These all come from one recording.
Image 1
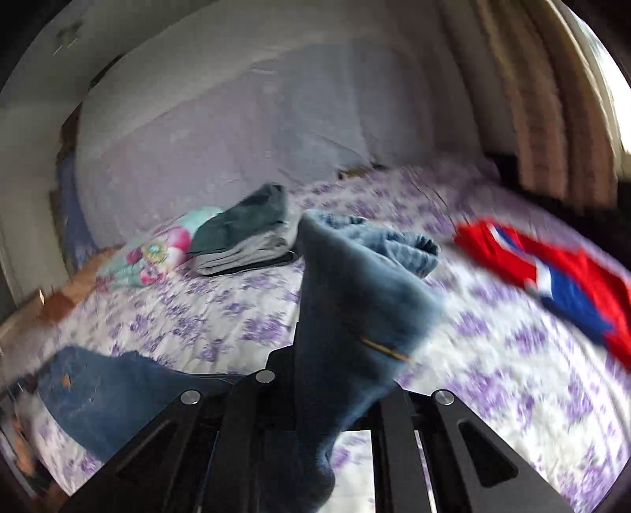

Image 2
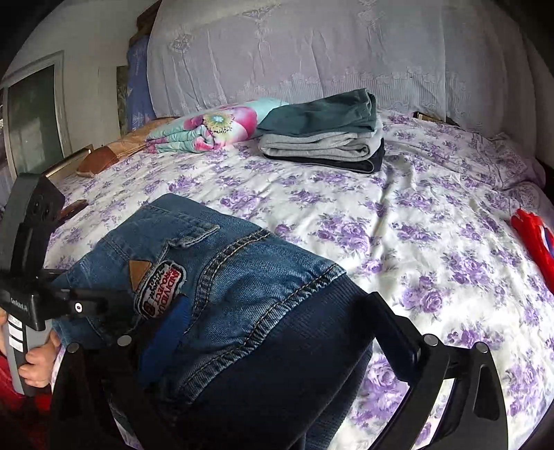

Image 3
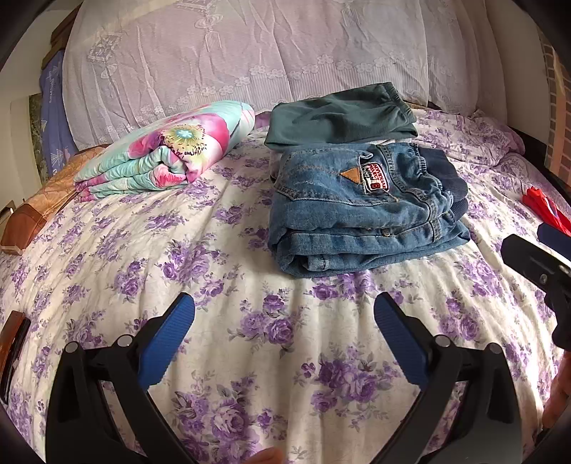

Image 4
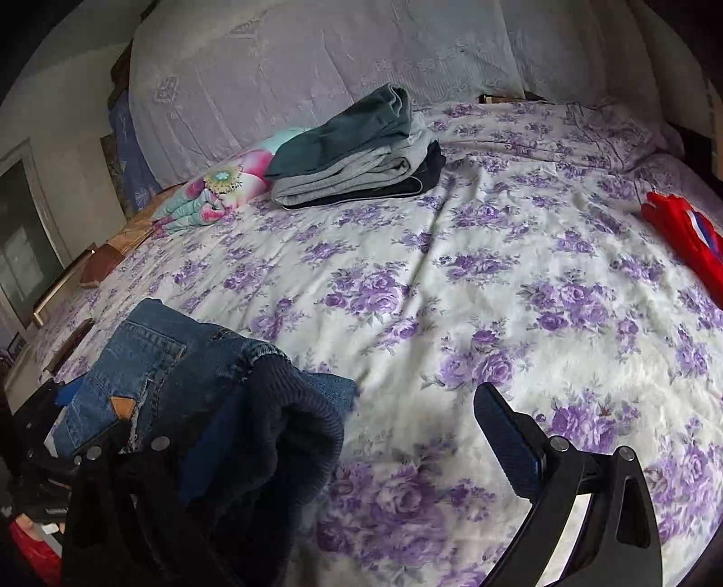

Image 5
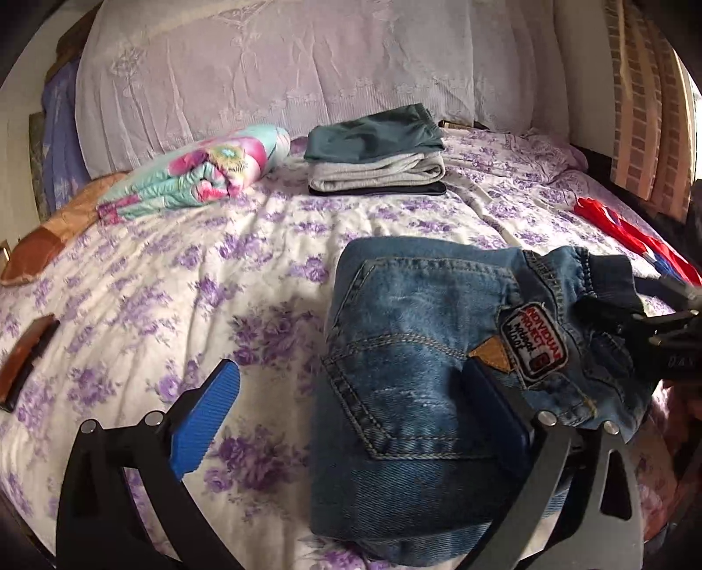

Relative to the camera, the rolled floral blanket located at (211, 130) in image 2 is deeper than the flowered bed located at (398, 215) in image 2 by twenty-four centimetres.
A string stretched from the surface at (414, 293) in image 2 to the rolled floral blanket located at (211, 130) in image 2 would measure fifty-six centimetres.
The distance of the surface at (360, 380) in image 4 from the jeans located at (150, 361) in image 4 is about thirteen centimetres.
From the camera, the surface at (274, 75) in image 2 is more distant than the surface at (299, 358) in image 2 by sixty-two centimetres.
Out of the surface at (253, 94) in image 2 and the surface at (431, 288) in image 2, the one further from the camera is the surface at (253, 94) in image 2.
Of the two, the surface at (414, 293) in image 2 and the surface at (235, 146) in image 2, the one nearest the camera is the surface at (414, 293) in image 2.
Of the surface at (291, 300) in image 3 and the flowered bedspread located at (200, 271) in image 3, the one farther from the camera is the flowered bedspread located at (200, 271) in image 3.
